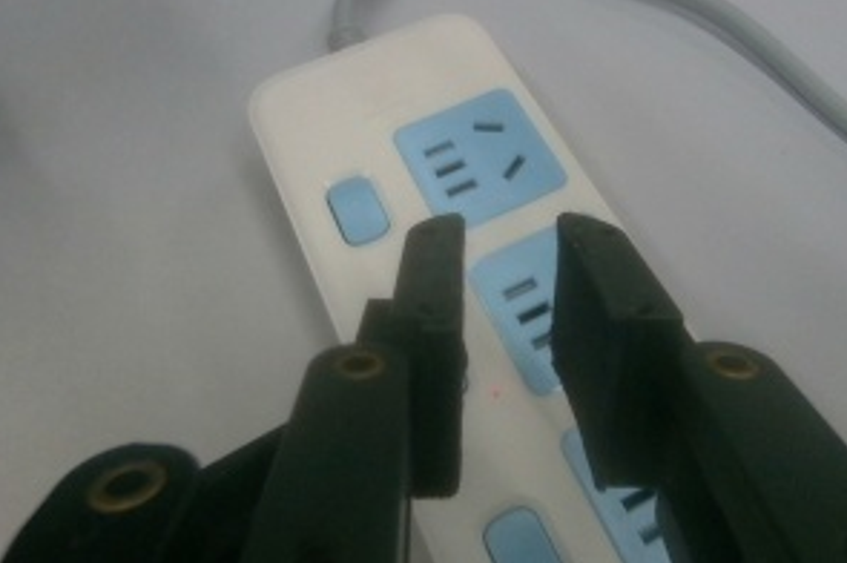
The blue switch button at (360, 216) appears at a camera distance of 5.9 in.
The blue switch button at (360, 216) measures 0.4 in across.
